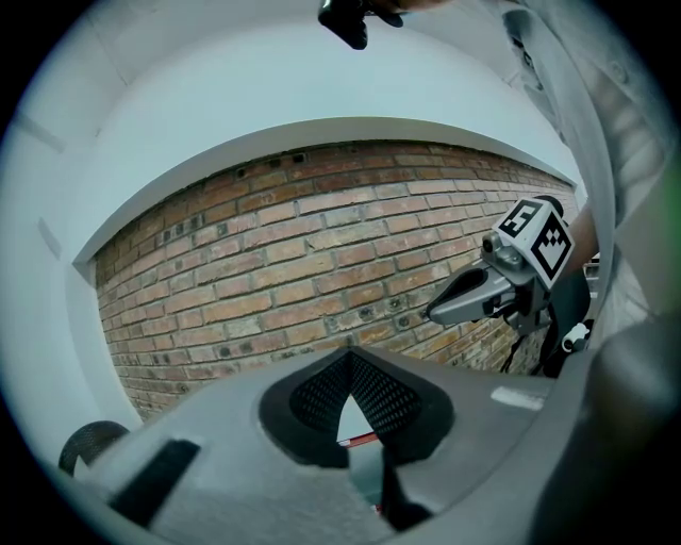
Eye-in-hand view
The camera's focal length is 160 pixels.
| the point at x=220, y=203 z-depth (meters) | 0.409 |
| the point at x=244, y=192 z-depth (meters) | 0.421 |
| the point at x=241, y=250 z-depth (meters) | 0.416 |
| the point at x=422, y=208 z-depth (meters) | 0.490 |
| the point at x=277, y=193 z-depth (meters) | 0.434 |
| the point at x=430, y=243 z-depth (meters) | 0.486 |
